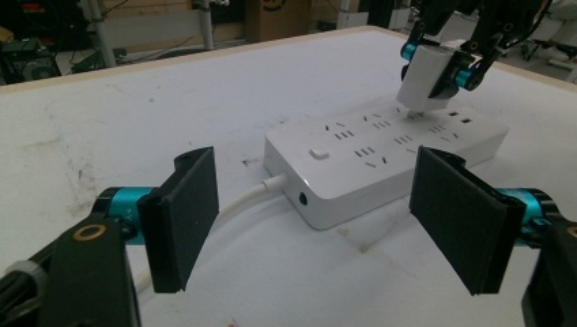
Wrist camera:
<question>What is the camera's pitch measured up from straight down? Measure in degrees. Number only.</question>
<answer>52</answer>
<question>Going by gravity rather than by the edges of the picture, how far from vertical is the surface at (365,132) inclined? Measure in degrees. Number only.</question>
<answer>90</answer>
